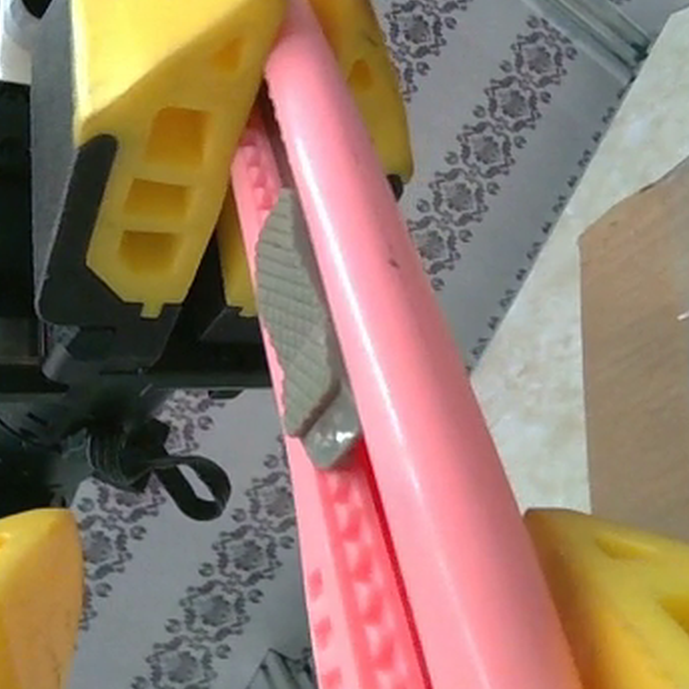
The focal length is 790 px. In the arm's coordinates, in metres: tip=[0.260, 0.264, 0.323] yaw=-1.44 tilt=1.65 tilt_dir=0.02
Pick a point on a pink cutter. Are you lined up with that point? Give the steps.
Pink cutter: at (429, 607)
Going straight down, the gripper lands at: (300, 548)
Offset right in the image ≈ 0.015 m
Offset up in the image ≈ -0.021 m
Image right, in the arm's axes = (cos(yaw), sin(yaw)) = (cos(-1.44), sin(-1.44)) = (0.130, -0.991)
Image up, in the arm's axes = (-sin(yaw), cos(yaw)) = (0.991, 0.130)
Move = offset right × image right + offset up × image up = 0.015 × (0.130, -0.991) + (-0.021) × (0.991, 0.130) = (-0.019, -0.018) m
Target = tip + move = (0.260, 0.264) + (-0.019, -0.018) = (0.241, 0.246) m
Length of the move = √((-0.019)² + (-0.018)²) = 0.026 m
Lined up (within 0.02 m)? 0.026 ≥ 0.02, so no
